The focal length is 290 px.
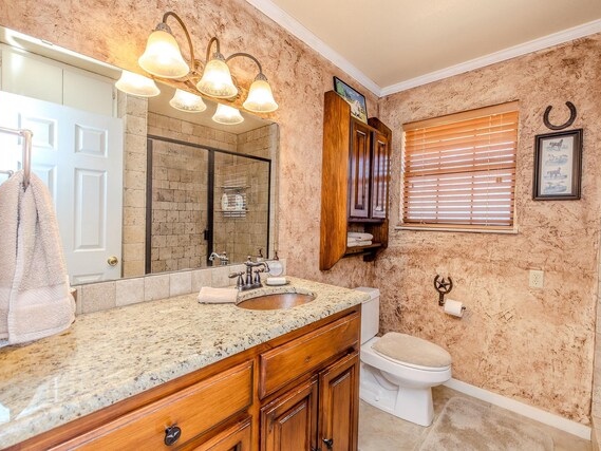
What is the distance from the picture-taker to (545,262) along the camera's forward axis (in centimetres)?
193

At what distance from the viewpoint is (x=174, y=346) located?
0.77 m

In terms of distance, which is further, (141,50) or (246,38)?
(246,38)

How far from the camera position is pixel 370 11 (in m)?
1.67

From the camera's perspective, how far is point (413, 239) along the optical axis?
97.9 inches

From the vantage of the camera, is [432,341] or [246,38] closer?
[246,38]

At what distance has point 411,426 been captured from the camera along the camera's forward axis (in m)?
1.85

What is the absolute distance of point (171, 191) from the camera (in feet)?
4.17

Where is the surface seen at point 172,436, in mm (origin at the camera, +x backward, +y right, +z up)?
(-691, -311, -513)

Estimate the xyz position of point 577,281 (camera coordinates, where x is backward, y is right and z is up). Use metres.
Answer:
(-1.83, 1.73, -0.35)

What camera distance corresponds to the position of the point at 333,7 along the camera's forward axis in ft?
5.42

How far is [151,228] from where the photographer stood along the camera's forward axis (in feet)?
3.99

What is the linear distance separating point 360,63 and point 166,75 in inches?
63.4

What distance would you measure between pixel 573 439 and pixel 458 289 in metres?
1.03

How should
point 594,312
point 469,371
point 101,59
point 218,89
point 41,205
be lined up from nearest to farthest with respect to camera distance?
point 41,205
point 101,59
point 218,89
point 594,312
point 469,371

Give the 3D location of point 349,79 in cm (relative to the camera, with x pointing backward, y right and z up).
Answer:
(-234, 39, 118)

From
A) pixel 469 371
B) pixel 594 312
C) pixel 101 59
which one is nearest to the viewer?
pixel 101 59

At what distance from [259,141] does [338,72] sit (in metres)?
1.03

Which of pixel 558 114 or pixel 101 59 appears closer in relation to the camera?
pixel 101 59

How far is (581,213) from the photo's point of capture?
5.94 feet

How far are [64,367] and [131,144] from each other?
0.84 m

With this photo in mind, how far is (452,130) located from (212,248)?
2.08m

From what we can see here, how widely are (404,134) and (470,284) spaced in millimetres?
1362
